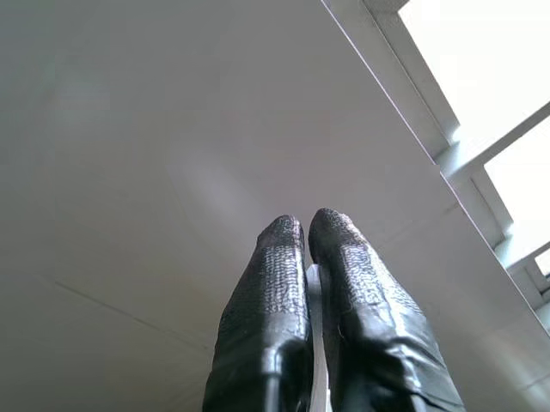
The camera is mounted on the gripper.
- How far does the camera sit from the spot at pixel (265, 142)?
- 23.0 centimetres
- Depth to the spot at pixel (404, 255), please.
- 30.9 centimetres
- what is distance of the spot at pixel (186, 75) to the camera
- 20.0 centimetres
- Need depth of the spot at pixel (514, 286) from the camera.
- 36.6 centimetres
- please estimate depth for the spot at pixel (253, 92)
- 21.1 centimetres
- Tell me the distance between the camera and the spot at pixel (436, 113).
- 33.8 centimetres
- Camera distance of the spot at pixel (430, 338)?
- 6.0 centimetres
